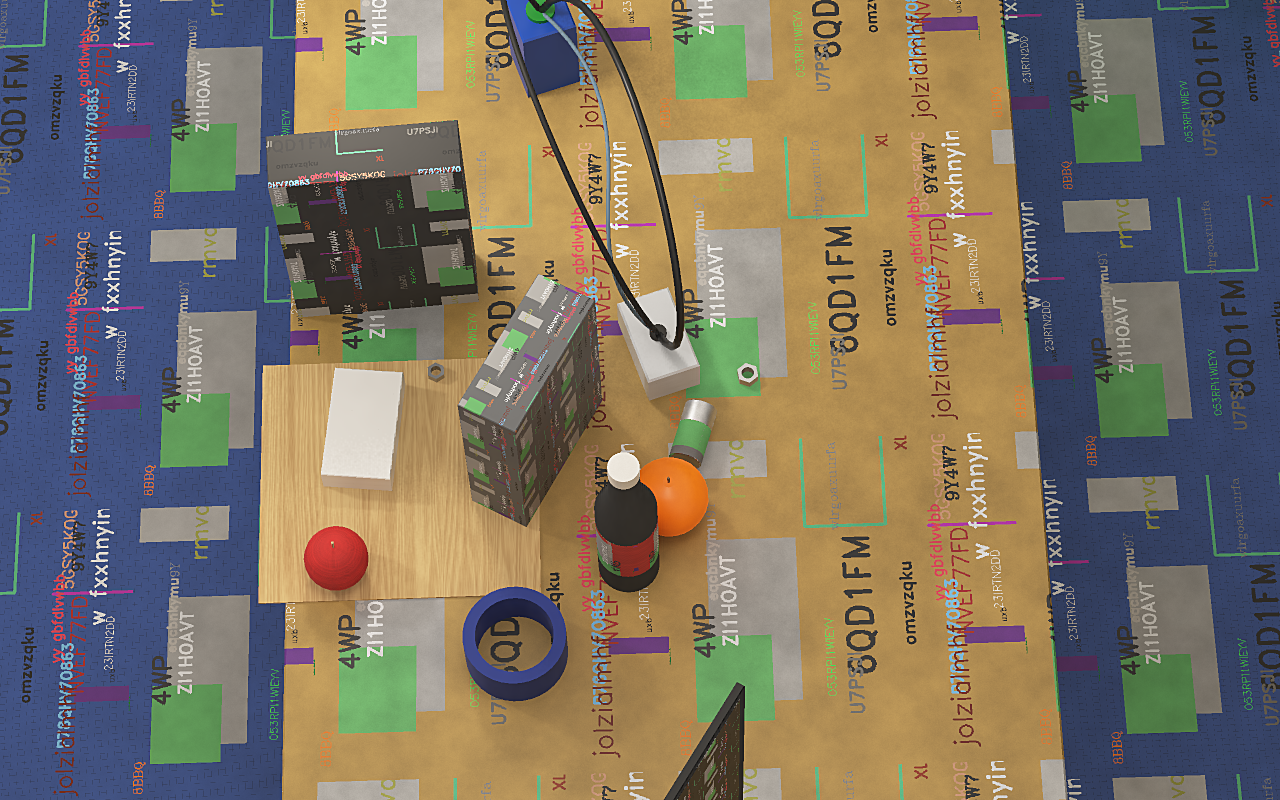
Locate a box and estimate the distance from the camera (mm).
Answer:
(363,429), 3551 mm

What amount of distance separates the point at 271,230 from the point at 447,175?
1.31m

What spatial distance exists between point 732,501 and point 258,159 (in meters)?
1.38

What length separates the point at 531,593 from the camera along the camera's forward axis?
345.4cm

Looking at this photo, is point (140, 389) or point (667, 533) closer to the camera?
point (667, 533)

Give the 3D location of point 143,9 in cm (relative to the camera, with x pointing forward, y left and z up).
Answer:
(482.2, 66.8, 52.6)

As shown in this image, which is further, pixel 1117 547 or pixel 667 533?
pixel 1117 547

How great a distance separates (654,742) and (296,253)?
594mm

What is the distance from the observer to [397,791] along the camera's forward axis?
3421 millimetres

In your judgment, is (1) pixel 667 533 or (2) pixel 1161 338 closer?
(1) pixel 667 533

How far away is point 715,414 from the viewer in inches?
140.26

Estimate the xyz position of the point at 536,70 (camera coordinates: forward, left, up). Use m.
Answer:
(3.701, 0.107, 0.340)

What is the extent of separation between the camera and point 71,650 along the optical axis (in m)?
4.43

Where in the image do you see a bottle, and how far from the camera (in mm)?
(626, 527), 3371 mm

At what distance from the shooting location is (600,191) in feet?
12.13

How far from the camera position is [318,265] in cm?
354.3

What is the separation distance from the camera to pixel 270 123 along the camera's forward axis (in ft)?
15.56

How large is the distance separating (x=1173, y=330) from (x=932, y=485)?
112.4cm

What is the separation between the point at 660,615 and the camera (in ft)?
11.46
